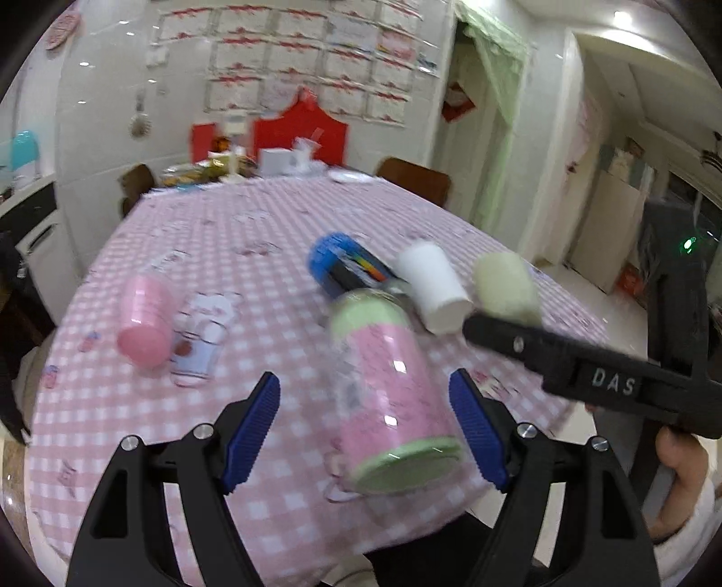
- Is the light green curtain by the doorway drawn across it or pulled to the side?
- The light green curtain is pulled to the side of the doorway.
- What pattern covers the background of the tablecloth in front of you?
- Pink and white checks
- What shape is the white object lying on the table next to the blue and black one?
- It is roughly cylindrical, like a cup or a short tube.
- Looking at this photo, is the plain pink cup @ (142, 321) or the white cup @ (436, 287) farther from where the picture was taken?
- the white cup
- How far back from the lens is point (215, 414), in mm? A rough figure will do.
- 172 millimetres
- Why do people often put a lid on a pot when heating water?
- A lid keeps the heat in, so the water boils sooner.
